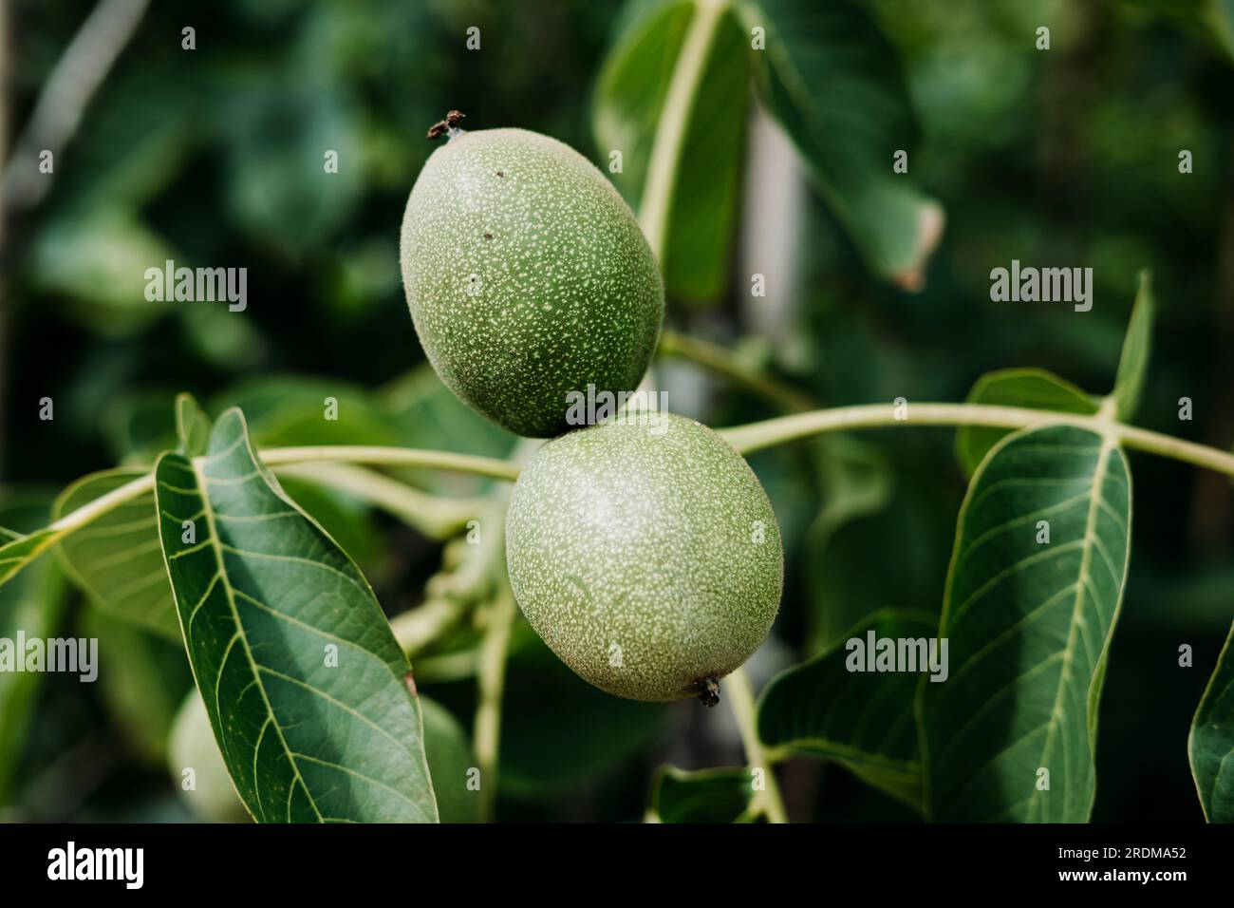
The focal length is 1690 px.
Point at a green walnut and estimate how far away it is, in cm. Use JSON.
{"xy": [526, 277], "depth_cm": 24.7}
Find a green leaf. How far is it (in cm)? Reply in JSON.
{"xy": [289, 646], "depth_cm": 24.8}
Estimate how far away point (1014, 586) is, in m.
0.261
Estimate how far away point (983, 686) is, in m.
0.261
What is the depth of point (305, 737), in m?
0.244
